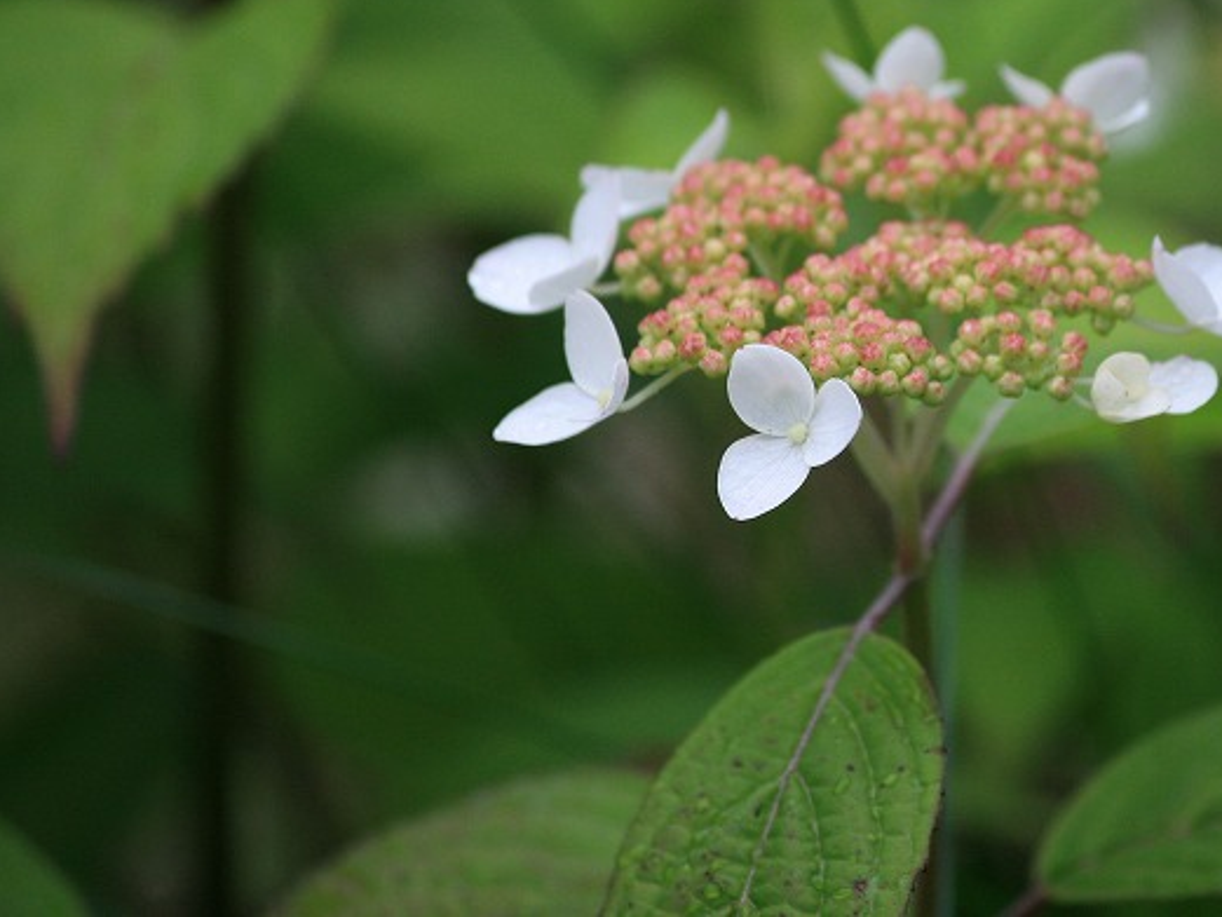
Please report the distance between the lens and the white petal at (550, 416). (in inches)
approximately 13 inches
Please report the distance between the lens and the flower cluster at (885, 282). (in inches)
approximately 13 inches
Please report the distance between the lens and the white sterile floret at (779, 430). (in inches)
approximately 12 inches
Please report the distance between the lens and the pink bud cluster at (897, 268). (in inches)
approximately 13 inches
Please report the distance between the lens and the spot at pixel (177, 104). (in inches)
approximately 17 inches
Please report the distance between the lens and the spot at pixel (836, 378). (in inches)
approximately 12 inches
What distance separates the spot at pixel (1047, 132) from the camera (inches)?
approximately 14 inches
